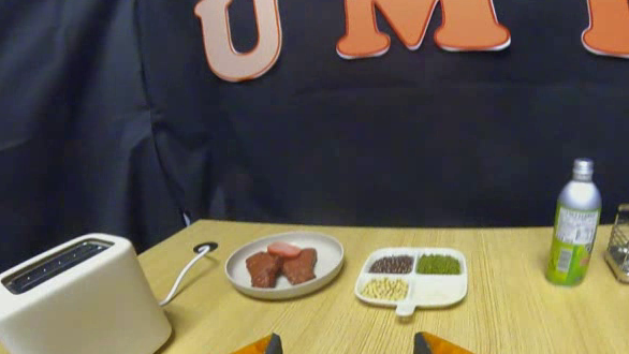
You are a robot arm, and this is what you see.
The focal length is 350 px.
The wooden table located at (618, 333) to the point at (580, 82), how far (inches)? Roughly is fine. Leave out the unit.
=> 21
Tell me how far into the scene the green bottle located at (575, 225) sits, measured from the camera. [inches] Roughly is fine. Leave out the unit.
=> 14
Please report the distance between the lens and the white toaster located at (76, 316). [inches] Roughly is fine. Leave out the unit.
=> 11
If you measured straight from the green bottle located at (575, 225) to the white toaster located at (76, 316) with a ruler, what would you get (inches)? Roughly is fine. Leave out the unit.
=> 23
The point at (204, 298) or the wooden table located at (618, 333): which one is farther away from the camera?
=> point at (204, 298)
